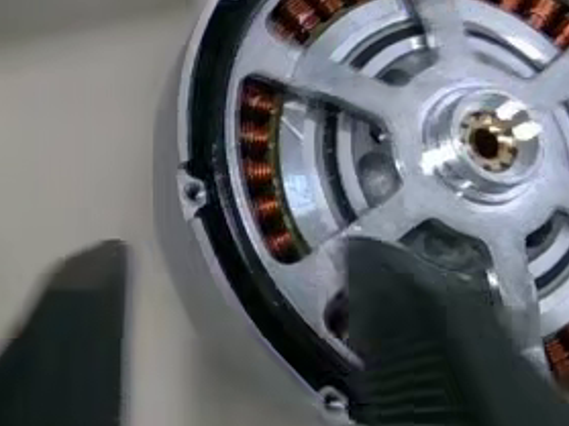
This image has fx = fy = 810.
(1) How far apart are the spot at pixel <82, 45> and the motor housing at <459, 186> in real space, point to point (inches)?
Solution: 2.7
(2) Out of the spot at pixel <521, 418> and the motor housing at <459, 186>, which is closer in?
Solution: spot at pixel <521, 418>
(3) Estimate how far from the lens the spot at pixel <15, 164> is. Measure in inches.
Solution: 5.2
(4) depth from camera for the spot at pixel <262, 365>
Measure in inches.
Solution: 5.4
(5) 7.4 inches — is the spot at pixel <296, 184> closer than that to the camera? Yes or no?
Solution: yes
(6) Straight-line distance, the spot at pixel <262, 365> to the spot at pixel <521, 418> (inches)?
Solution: 2.8
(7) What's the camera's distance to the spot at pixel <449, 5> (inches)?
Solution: 5.0
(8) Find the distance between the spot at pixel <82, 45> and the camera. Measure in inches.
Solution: 5.5
